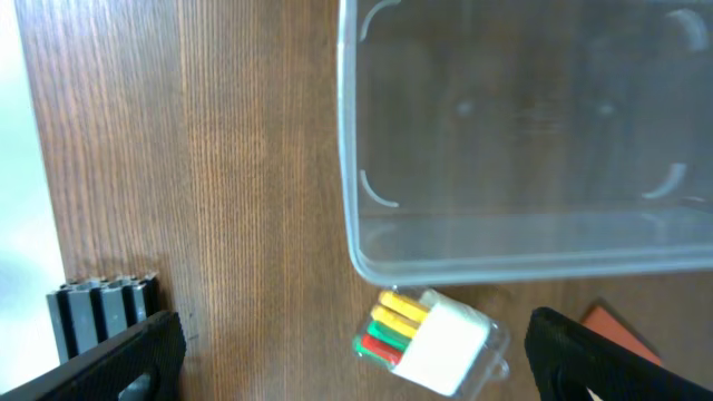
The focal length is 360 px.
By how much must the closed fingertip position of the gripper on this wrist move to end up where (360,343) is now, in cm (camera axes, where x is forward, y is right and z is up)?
(17.8, 0.3, -7.4)

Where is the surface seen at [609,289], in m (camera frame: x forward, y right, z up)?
(0.317, 0.223, -0.078)

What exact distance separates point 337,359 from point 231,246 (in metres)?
0.125

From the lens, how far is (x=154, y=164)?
246 mm

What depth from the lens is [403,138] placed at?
267 mm

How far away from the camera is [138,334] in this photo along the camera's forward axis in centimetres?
7.7

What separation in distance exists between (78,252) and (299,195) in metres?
0.158

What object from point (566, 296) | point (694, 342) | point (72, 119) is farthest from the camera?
point (694, 342)

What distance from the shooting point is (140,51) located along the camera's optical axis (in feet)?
0.764

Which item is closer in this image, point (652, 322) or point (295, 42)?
point (295, 42)

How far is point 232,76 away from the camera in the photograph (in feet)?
0.798

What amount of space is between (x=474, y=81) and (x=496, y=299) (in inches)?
6.96

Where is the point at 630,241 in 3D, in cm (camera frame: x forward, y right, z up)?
(31.1, 23.7, -3.4)

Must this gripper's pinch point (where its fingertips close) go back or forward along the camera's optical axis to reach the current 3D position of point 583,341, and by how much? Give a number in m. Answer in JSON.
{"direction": "back", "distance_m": 0.022}

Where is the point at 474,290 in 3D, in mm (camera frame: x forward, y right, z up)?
(298, 96, -73)

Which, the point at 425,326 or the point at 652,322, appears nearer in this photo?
the point at 425,326

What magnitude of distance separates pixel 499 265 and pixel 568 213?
72 mm

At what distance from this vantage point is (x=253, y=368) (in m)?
0.284

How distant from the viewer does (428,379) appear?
277 millimetres

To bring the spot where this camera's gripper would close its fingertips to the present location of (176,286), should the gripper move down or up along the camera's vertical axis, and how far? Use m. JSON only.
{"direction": "down", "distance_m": 0.029}

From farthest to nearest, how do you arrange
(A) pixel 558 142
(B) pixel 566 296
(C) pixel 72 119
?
(B) pixel 566 296, (A) pixel 558 142, (C) pixel 72 119

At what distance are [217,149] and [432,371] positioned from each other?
0.228 metres

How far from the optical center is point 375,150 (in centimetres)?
26.6

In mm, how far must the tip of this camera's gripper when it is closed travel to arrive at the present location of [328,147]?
182

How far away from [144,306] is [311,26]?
223 millimetres

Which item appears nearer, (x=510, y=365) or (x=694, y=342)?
(x=510, y=365)

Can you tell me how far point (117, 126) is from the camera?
0.784 feet
